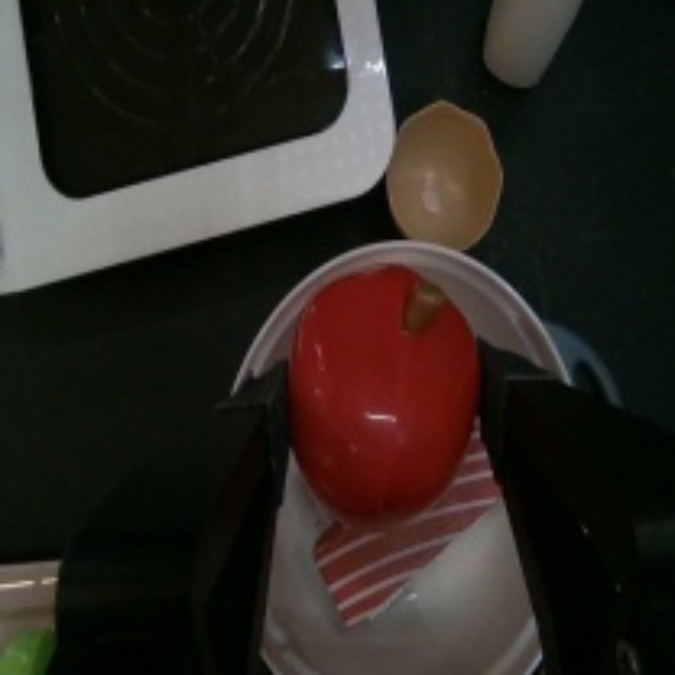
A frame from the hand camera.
Prompt: Find the white stove. Give the pixel, then the depth in m. (Use can't see it if it's out of view.)
Response: (170, 66), 0.185 m

